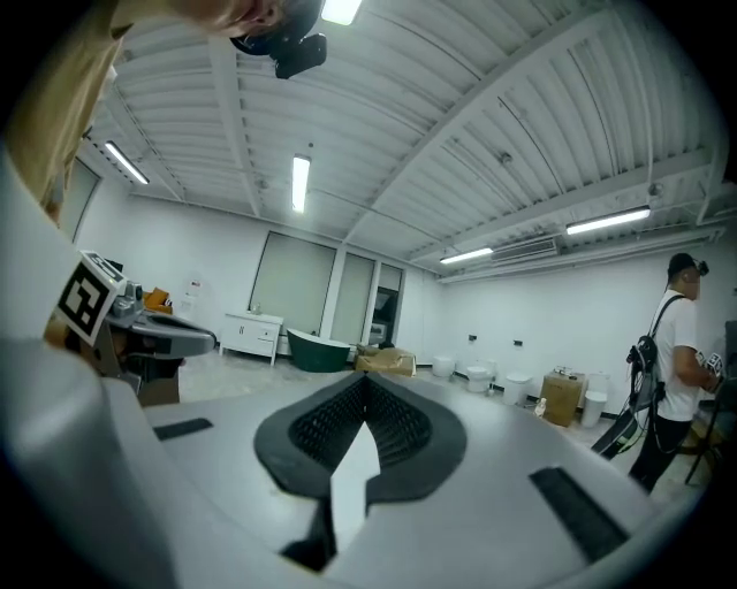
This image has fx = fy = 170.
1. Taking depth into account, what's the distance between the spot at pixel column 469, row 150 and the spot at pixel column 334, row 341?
about 3680 mm
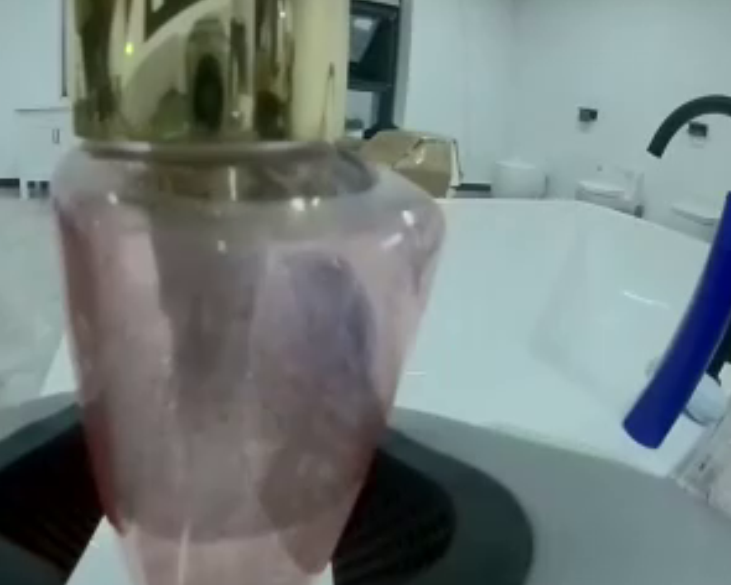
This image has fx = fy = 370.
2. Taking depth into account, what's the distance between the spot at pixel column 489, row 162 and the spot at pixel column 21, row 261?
about 4492 mm
